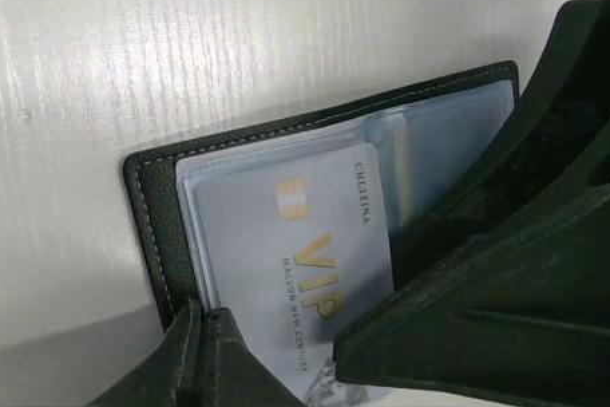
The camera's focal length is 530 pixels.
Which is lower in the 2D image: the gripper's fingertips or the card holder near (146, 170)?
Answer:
The gripper's fingertips
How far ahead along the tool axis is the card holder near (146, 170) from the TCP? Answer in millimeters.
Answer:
About 25 mm
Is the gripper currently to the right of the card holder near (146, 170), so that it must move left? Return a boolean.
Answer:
True
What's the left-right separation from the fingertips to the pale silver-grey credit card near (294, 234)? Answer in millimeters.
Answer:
24 mm right
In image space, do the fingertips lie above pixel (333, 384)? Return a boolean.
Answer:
True
